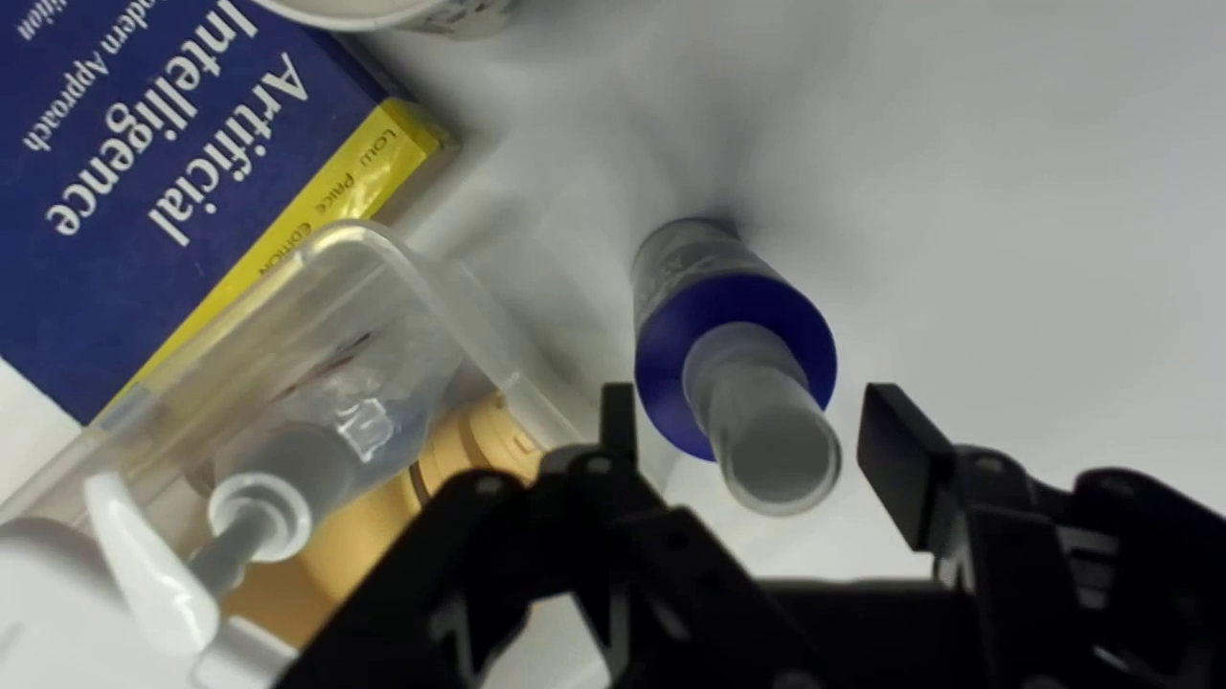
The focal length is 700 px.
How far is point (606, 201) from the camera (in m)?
0.289
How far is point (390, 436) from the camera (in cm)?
20.3
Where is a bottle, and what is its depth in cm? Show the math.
Location: (734, 343)
Edge pixels: (671, 441), (801, 294)
Apparent size = √((801 − 671)² + (441 − 294)²) = 196 px
Physical size ≈ 4.7 cm
Depth = focal length × physical size ÷ apparent size = 700 × 4.7 ÷ 196 = 16.8 cm
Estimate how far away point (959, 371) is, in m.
0.309
